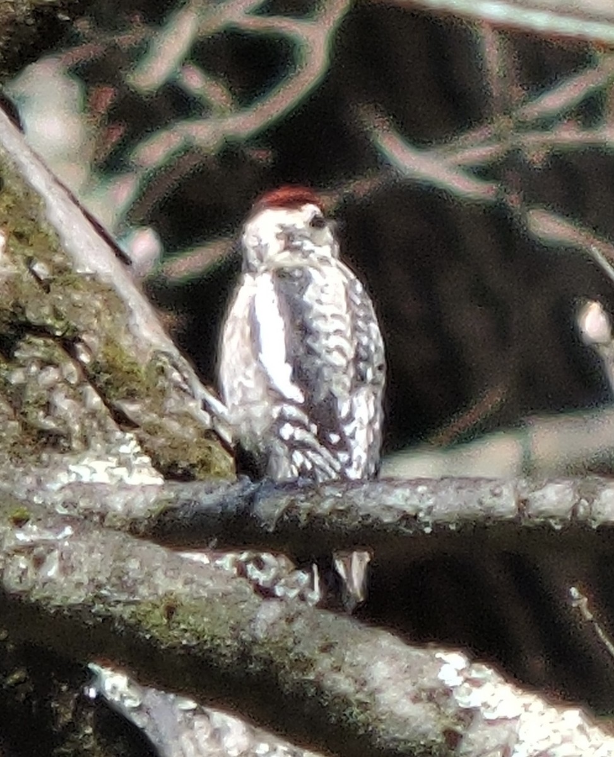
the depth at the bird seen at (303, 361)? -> Somewhere near 0.761 m.
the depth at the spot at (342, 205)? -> Somewhere near 0.967 m.
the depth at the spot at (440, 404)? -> Somewhere near 0.973 m.
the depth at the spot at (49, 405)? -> Somewhere near 0.607 m.
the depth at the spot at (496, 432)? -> Somewhere near 0.930 m.
